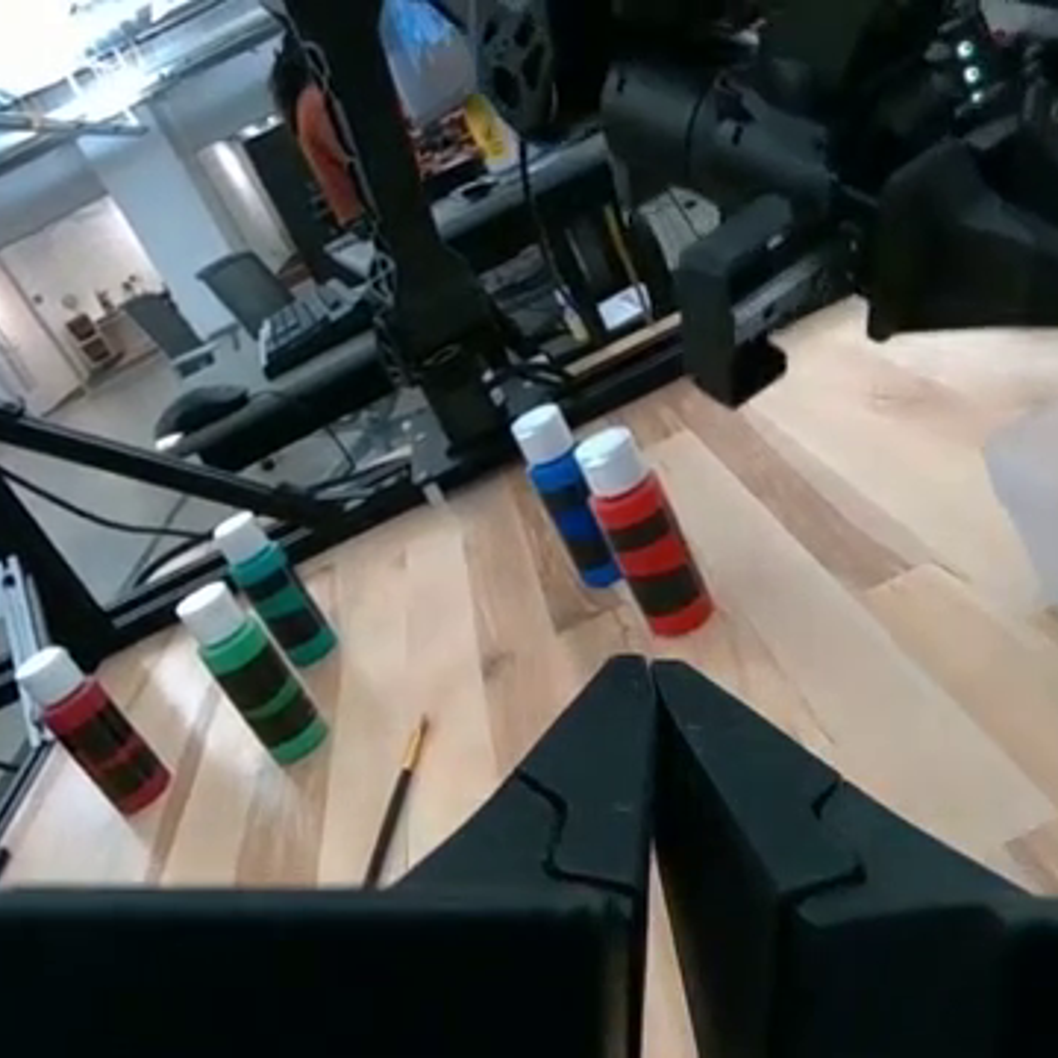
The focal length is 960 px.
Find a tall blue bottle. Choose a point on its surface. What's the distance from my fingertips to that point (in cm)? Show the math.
Where the fingertips would meet: at (654, 696), depth ≈ 10.9 cm
Tall blue bottle: at (539, 427), depth ≈ 48.1 cm
Forward = object depth − fingertip depth = 48.1 − 10.9 = 37.2 cm
Right of the fingertips ≈ -2.2 cm
Down from the fingertips ≈ -7.2 cm
Straight-line distance = √(forward² + right² + down²) = √(37.2² + (-2.2)² + (-7.2)²) = 38.0 cm
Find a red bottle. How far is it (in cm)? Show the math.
Location: (630, 504)
Edge pixels: (597, 436), (690, 630)
Size in pixels = √((690 − 597)² + (630 − 436)²) = 215 px
Real size ≈ 10.2 cm
Distance from the camera = focal length × real size ÷ size in pixels = 960 × 10.2 ÷ 215 = 45.5 cm
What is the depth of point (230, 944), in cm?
3.4
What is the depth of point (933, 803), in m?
0.310
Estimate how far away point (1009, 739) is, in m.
0.319
